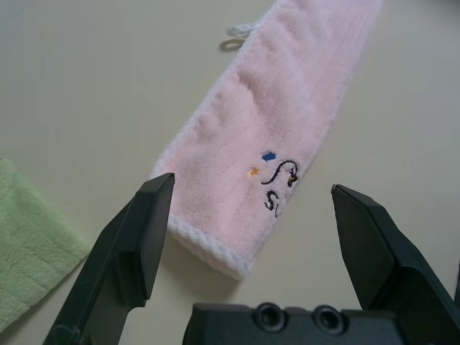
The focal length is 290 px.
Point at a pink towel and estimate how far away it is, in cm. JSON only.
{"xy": [240, 156], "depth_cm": 22.2}
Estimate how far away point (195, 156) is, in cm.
22.1
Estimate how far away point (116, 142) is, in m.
0.237
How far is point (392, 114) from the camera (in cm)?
27.1
